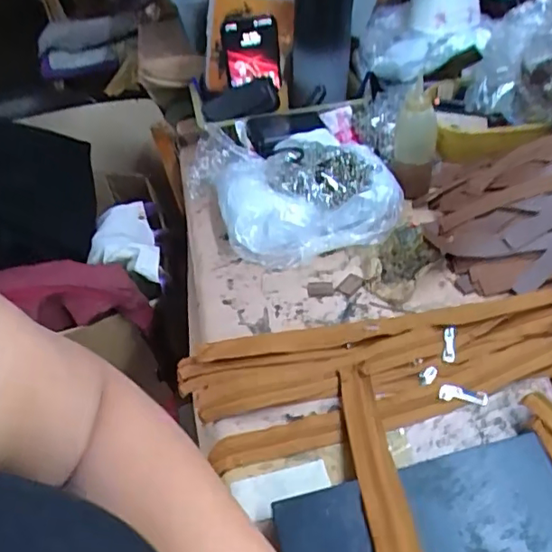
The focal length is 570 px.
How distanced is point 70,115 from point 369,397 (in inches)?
33.13

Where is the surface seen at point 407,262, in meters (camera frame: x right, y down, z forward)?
(0.139, -0.014, 0.596)

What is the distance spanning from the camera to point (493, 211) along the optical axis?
61.4 cm

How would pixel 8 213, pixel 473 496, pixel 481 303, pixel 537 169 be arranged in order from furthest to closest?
pixel 8 213 > pixel 537 169 > pixel 481 303 > pixel 473 496

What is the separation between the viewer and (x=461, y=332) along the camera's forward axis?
0.533 m

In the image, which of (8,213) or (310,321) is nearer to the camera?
(310,321)

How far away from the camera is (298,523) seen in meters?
0.400

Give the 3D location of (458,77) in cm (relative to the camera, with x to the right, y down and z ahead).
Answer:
(26.2, -28.5, 81.3)

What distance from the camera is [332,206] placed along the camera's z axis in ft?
2.095

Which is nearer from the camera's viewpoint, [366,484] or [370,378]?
[366,484]

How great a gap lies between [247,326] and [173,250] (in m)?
0.269

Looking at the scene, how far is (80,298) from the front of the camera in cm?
73.1

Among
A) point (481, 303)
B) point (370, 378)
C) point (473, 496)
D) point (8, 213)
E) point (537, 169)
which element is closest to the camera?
point (473, 496)

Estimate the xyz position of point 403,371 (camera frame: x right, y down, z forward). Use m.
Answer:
(0.115, 0.087, 0.512)

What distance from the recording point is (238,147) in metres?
0.689

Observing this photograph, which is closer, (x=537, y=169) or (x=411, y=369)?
(x=411, y=369)

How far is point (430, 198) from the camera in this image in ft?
2.293

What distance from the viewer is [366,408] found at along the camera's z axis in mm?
480

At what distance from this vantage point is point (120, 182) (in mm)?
1023

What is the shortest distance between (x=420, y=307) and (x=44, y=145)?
663 mm

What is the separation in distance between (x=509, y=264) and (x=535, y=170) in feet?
0.389

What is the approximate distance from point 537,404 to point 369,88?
1.637 ft

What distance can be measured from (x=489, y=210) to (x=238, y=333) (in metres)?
0.305
